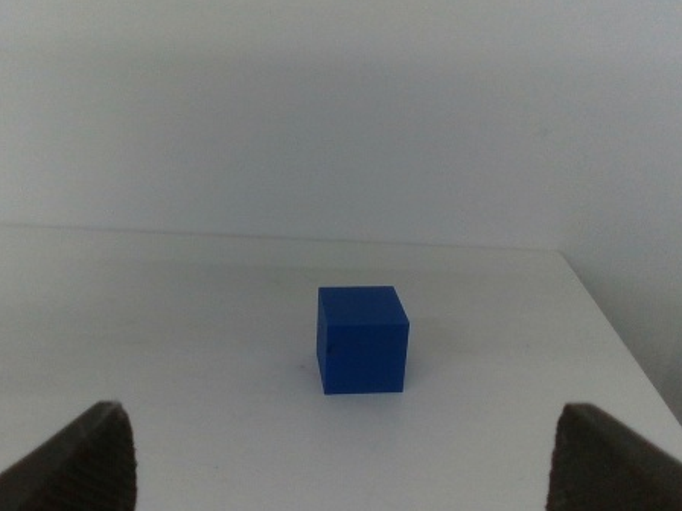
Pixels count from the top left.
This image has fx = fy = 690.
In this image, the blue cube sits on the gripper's right.
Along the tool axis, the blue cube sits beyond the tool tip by 27.4 cm.
